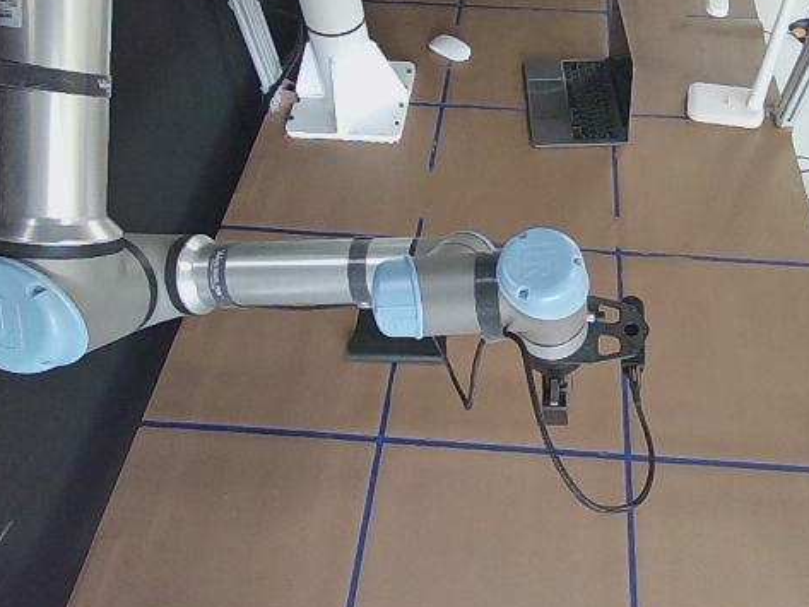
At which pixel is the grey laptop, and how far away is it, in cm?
(589, 100), 149.5 cm
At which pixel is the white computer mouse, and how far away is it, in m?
(454, 48), 1.570 m
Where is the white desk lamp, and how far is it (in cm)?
(707, 105), 145.4 cm
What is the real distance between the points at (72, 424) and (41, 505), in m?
0.121
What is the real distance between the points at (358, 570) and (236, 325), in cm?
48.9
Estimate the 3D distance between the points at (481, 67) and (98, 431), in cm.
111.9
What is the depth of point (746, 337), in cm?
113.3
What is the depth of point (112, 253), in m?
0.617
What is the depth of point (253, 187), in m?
1.337
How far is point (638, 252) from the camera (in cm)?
124.4
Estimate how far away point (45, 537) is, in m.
0.981
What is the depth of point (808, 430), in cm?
103.4
